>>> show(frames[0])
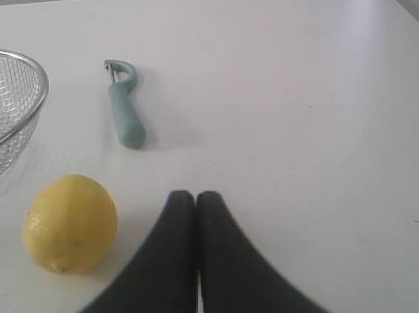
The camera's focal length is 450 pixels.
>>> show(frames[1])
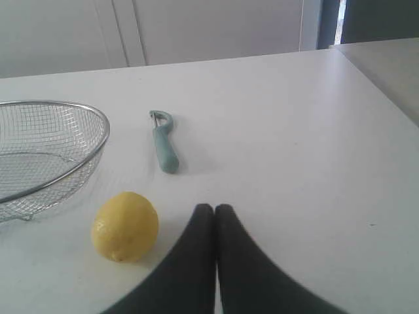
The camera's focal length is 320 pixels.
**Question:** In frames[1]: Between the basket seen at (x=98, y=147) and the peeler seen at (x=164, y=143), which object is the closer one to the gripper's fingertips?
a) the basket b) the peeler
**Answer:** a

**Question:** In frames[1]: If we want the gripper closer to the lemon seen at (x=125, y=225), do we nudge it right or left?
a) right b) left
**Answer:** b

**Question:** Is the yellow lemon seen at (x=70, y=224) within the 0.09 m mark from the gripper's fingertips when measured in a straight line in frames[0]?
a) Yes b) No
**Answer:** b

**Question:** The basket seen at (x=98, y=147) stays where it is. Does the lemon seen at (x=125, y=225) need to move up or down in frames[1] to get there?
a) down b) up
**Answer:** b

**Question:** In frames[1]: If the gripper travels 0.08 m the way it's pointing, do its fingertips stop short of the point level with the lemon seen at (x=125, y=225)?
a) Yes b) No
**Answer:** a

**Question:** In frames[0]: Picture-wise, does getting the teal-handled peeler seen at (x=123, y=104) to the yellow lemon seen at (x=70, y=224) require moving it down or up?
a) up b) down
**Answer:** b

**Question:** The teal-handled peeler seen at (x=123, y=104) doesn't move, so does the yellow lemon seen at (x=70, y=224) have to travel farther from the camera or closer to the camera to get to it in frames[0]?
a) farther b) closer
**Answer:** a

